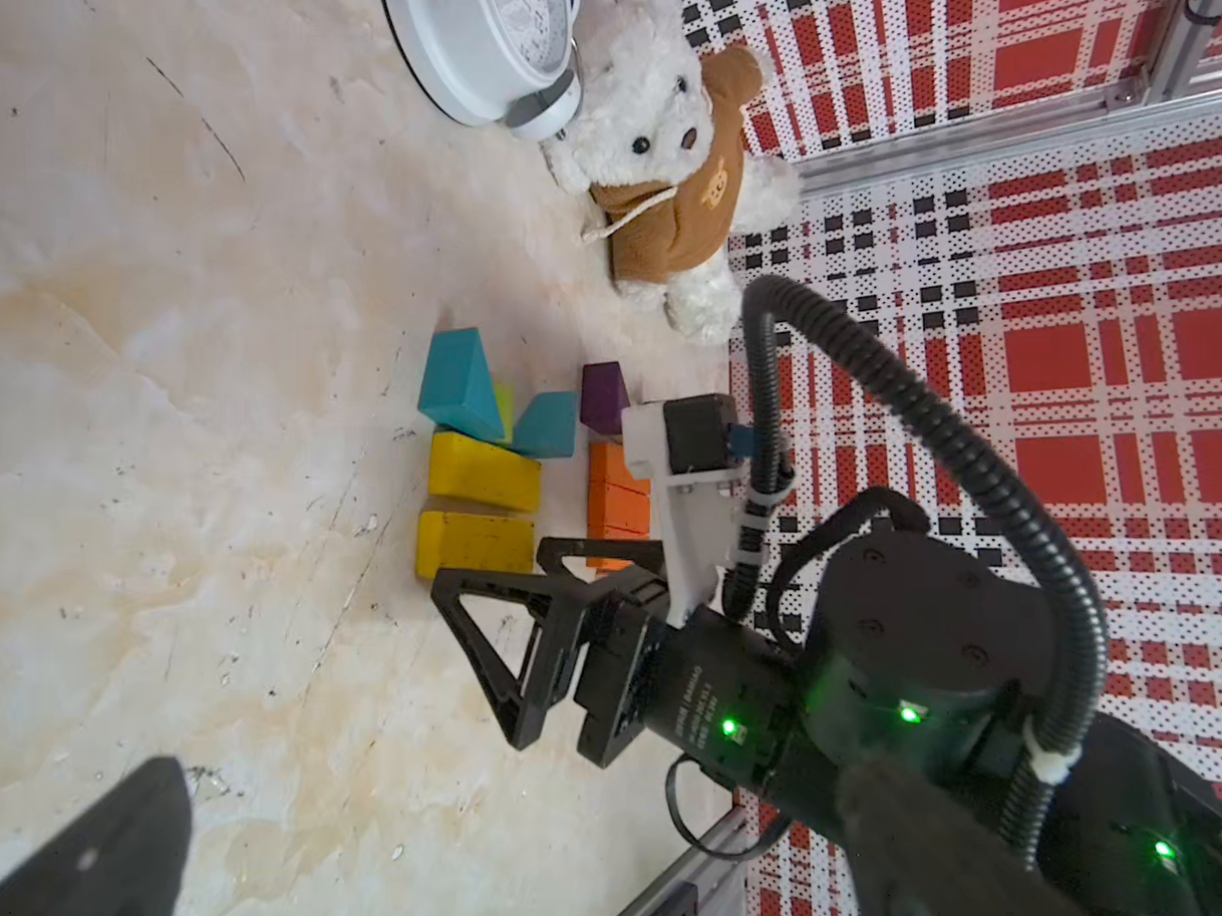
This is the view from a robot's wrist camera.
### How far should the jaws open to grab the teal block at column 454, row 399? Report lengths in centimetres. Tell me briefly.
Around 3.7 cm across.

### What's the camera depth reading for the short yellow block at column 488, row 475? Report lengths in centimetres. Tell me briefly.
I'd say 36.8 cm.

